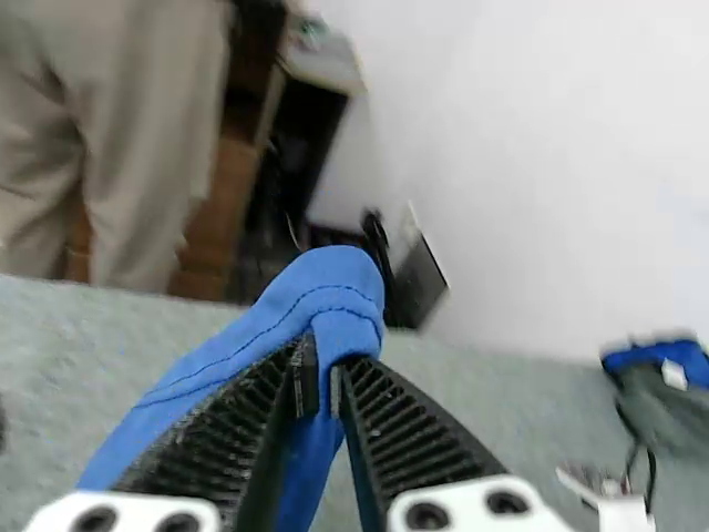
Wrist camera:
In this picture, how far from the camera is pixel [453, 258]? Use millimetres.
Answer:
The camera is 1134 millimetres from pixel [453, 258].
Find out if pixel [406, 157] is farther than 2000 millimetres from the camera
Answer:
No.
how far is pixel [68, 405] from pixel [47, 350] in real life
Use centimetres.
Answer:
I get 7.3 centimetres.
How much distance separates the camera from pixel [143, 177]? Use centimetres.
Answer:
The camera is 74.8 centimetres from pixel [143, 177].
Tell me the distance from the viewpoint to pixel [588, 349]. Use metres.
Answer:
The depth is 0.782 metres.
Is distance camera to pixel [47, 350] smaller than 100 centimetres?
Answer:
Yes.
